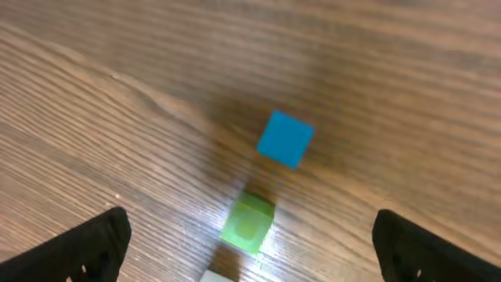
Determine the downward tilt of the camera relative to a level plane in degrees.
84 deg
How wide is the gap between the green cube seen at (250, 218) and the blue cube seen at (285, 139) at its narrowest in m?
0.030 m
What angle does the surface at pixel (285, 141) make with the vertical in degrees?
86 deg
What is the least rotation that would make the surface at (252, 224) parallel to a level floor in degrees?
3 deg
